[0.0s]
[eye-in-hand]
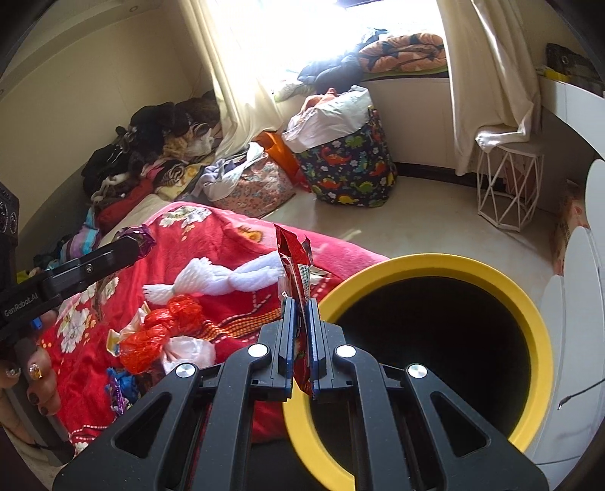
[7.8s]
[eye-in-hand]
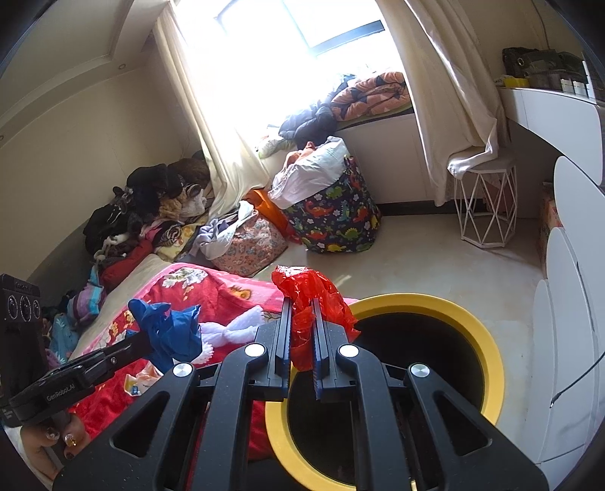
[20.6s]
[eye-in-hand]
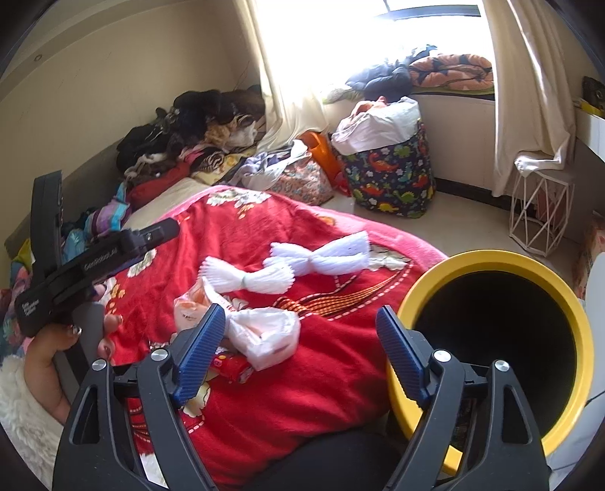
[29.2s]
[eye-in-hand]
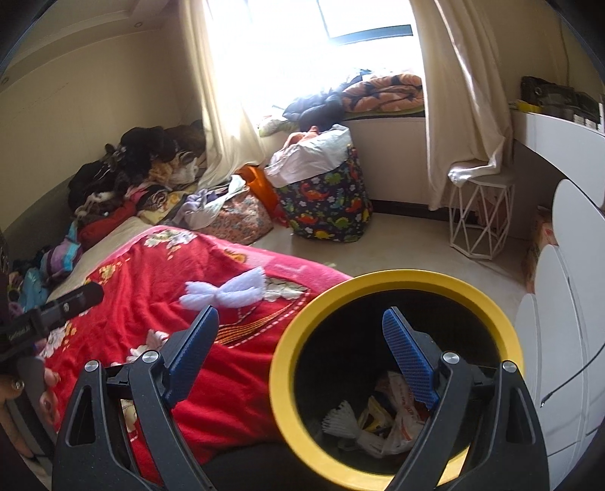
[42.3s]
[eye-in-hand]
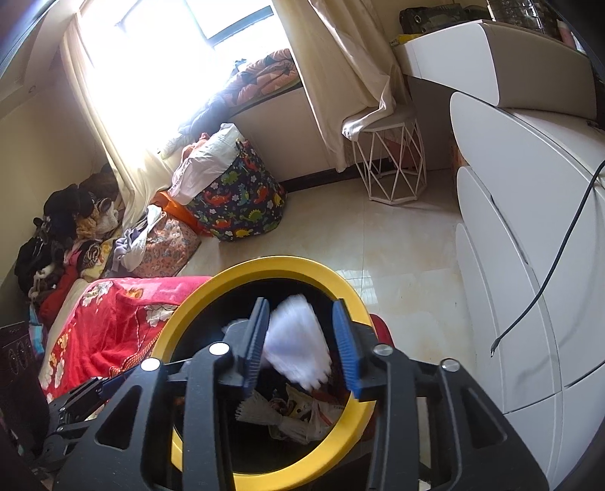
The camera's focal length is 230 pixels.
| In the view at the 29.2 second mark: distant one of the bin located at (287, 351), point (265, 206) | point (265, 206) |
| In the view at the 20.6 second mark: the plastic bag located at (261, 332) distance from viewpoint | 211 mm |
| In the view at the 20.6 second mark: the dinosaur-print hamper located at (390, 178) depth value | 1061 mm |
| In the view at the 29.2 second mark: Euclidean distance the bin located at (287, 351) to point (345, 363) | 121 mm |
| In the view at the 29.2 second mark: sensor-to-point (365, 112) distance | 1168 mm |
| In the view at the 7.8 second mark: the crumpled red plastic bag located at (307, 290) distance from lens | 125 mm |
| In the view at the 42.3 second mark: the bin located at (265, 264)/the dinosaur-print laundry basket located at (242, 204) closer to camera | the bin |
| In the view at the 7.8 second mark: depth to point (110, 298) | 1088 mm |
